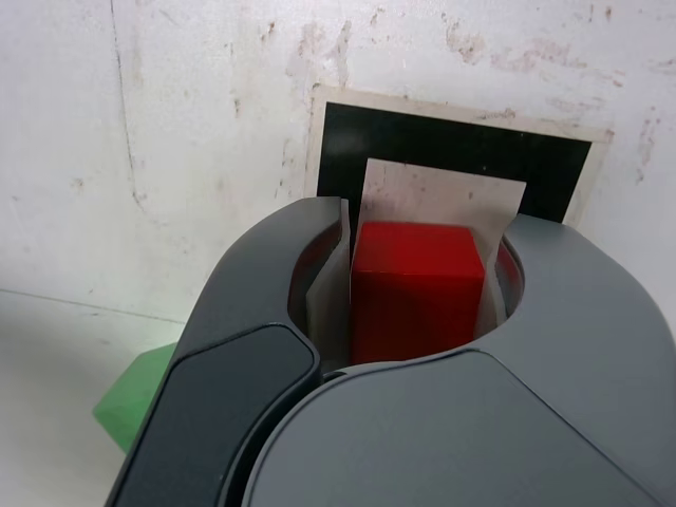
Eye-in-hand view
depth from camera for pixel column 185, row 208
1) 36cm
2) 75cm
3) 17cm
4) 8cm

3

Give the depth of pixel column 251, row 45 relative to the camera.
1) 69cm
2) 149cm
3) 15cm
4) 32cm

3

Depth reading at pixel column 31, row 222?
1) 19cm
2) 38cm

1

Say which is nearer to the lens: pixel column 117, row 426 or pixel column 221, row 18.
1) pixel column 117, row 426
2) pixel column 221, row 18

2

